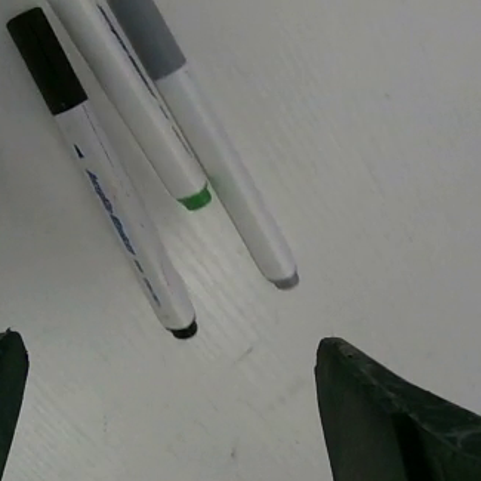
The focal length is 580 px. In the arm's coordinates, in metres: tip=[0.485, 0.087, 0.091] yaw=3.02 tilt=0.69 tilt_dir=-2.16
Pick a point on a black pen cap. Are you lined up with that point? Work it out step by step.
Black pen cap: pixel (30, 30)
Spot straight below the gripper: (109, 279)
Error right in the picture ≈ -0.023 m
Error up in the picture ≈ 0.083 m
Picture right, in the arm's axes = (cos(yaw), sin(yaw)) = (cos(3.02), sin(3.02)) = (-0.993, 0.121)
Picture up, in the arm's axes = (-sin(yaw), cos(yaw)) = (-0.121, -0.993)
Move = error right × picture right + error up × picture up = -0.023 × (-0.993, 0.121) + 0.083 × (-0.121, -0.993) = (0.013, -0.085) m
Target = tip + move = (0.485, 0.087) + (0.013, -0.085) = (0.498, 0.002) m
Distance to move = √(0.013² + (-0.085)²) = 0.086 m
Lined up (within 0.02 m)? 0.086 ≥ 0.02, so no
